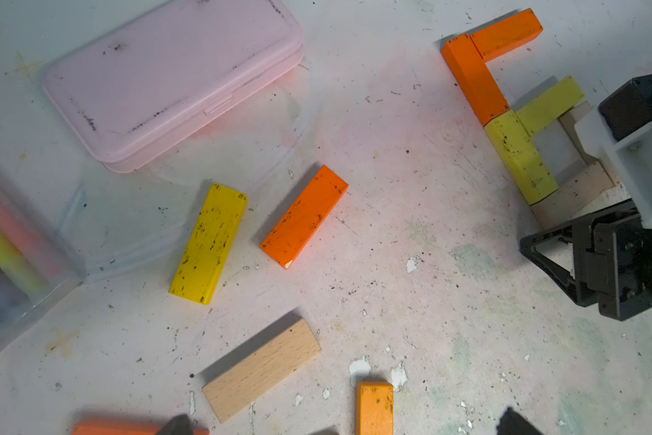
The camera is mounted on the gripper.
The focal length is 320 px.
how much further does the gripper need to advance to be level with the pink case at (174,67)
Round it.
22 cm
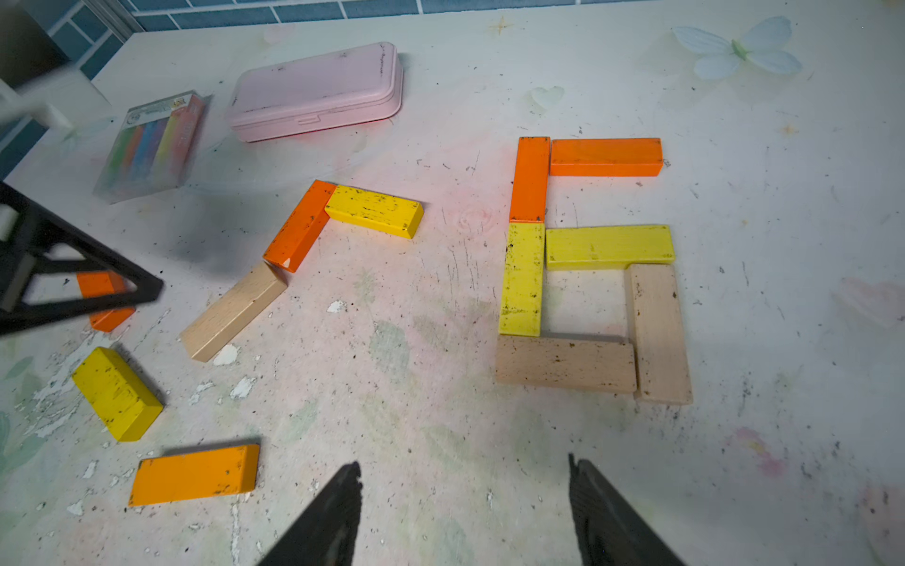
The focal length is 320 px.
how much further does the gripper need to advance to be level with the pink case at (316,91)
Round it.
34 cm
